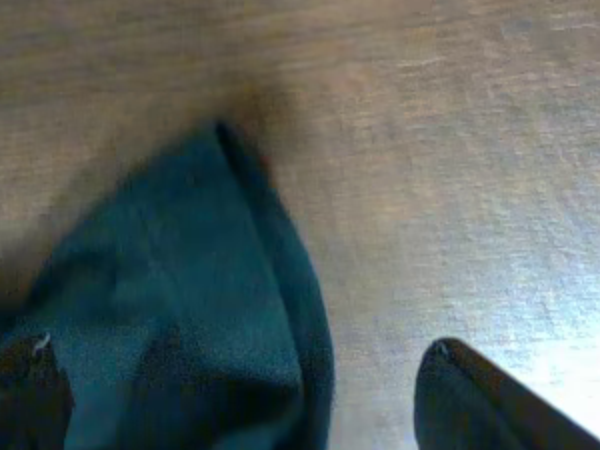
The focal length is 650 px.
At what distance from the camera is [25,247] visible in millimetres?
146

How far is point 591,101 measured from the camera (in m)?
0.135

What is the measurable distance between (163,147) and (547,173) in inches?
3.19

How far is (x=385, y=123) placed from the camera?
0.138 metres

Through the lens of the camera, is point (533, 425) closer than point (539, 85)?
Yes

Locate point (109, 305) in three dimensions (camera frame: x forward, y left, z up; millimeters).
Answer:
(139, 42, -17)

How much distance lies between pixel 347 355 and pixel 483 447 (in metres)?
0.075

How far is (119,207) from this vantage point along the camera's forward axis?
13.7 cm

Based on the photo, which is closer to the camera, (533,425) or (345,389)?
(533,425)

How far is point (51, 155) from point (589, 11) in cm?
11.7

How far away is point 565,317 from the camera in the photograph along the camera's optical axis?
0.475 ft

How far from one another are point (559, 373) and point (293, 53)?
3.53 inches

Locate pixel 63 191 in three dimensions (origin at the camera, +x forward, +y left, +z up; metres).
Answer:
(0.143, 0.054, 0.008)

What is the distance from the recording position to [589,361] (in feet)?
0.480

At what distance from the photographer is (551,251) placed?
0.465 feet

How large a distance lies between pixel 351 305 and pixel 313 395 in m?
0.021

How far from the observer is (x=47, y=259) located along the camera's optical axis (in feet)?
0.480

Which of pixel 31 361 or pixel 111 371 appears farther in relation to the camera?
pixel 111 371

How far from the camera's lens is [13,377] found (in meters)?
0.079

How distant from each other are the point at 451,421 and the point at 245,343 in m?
0.063

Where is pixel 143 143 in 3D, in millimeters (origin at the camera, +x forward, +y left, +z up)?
(140, 35, 18)
